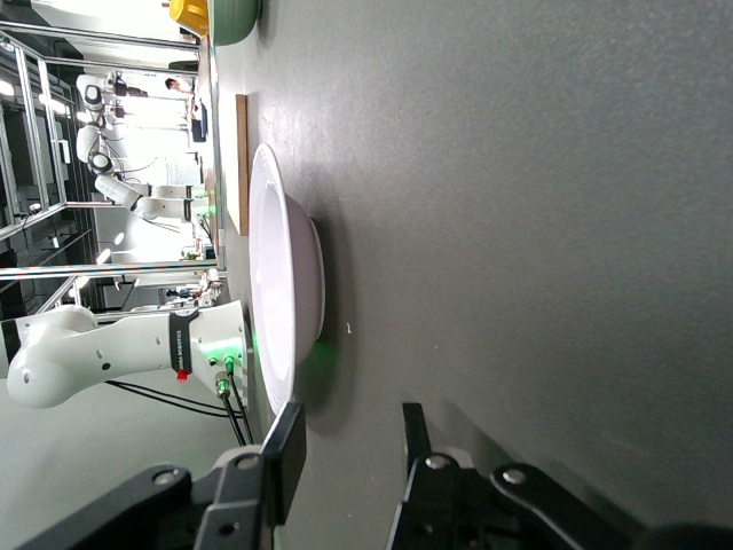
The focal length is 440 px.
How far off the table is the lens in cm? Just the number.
8.9

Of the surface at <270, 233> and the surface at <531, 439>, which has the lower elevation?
surface at <531, 439>

